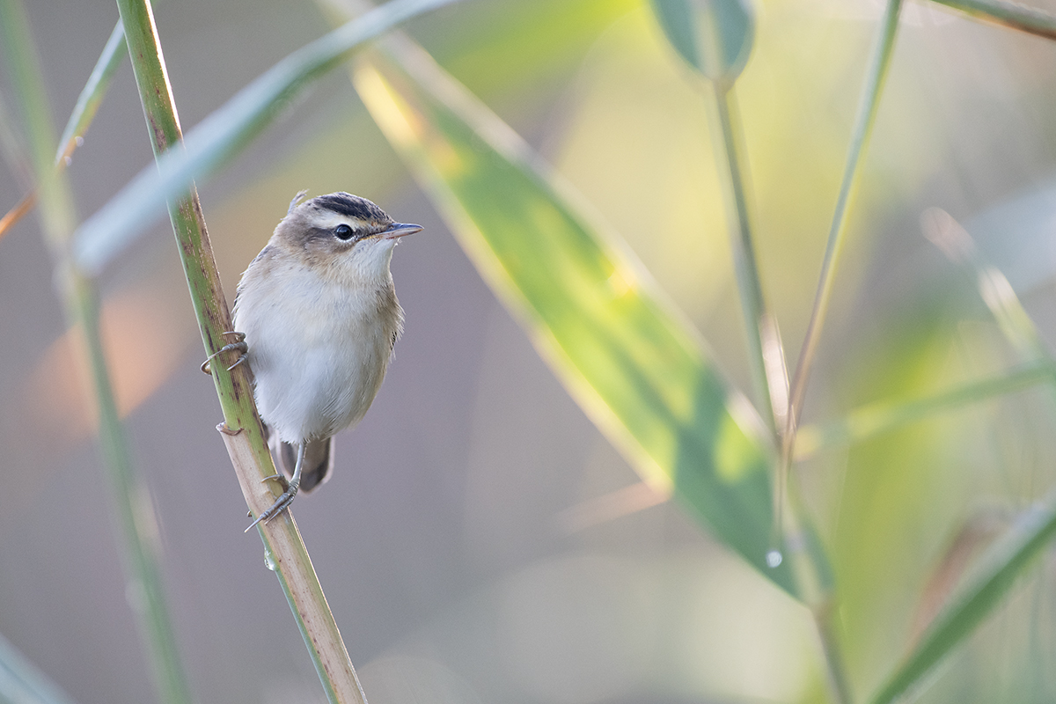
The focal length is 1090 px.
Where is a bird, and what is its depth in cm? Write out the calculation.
Pixel: (317, 331)
Endpoints: (282, 511), (342, 191)
Span in the image = √((342 - 282)² + (511 - 191)²) = 326 px
Real span ≈ 11.1 cm
Depth = focal length · real span / span in the image = 1090 · 11.1 / 326 = 37.1 cm
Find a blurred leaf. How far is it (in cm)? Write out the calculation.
Pixel: (582, 304)
Endpoints: (387, 42), (793, 591)
Span in the image = √((793 - 387)² + (591 - 42)²) = 683 px
Real span ≈ 18.3 cm
Depth = focal length · real span / span in the image = 1090 · 18.3 / 683 = 29.2 cm
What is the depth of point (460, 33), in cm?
31.3
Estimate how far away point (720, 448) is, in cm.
28.2
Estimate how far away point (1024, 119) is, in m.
0.43
